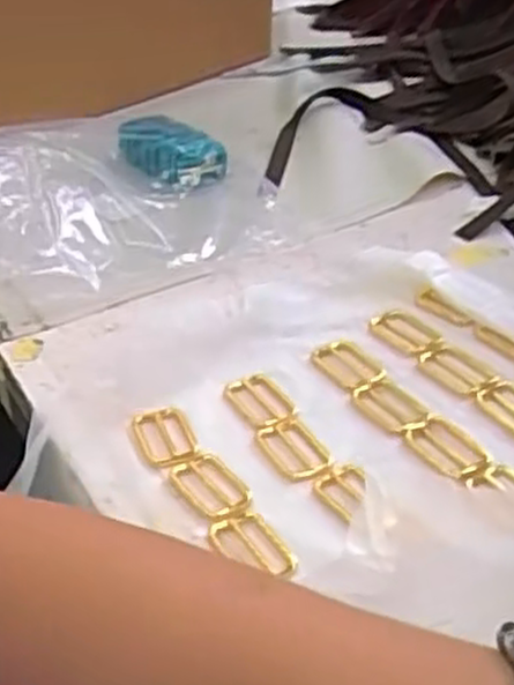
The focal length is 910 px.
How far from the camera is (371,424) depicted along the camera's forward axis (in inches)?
20.71

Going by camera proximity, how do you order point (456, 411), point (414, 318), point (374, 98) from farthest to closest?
point (374, 98), point (414, 318), point (456, 411)

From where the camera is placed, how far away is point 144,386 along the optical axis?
0.55 metres

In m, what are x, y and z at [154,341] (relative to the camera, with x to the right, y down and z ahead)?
(-0.066, 0.000, 0.582)

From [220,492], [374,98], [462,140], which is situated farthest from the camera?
[374,98]

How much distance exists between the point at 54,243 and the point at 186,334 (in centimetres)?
13.3

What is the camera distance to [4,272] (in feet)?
1.97

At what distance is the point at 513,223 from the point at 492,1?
1.266 ft

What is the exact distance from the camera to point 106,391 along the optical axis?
55.3 cm

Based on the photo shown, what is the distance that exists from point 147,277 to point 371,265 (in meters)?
0.16

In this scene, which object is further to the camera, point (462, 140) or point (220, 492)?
point (462, 140)

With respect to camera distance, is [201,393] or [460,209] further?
[460,209]

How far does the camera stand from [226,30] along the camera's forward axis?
1.05 m

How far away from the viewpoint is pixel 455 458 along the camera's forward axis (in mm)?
503

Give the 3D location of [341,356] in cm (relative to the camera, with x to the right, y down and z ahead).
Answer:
(5.1, 0.9, 57.7)

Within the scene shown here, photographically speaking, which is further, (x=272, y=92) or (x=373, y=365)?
(x=272, y=92)

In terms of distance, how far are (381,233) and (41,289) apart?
0.871 feet

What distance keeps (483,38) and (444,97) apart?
17.6 cm

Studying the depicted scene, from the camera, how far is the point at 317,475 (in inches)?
19.37

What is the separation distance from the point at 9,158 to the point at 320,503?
33.3cm

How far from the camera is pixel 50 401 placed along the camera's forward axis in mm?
554

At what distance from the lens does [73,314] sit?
627mm

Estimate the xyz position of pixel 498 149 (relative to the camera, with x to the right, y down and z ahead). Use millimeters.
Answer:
(194, -154, 787)
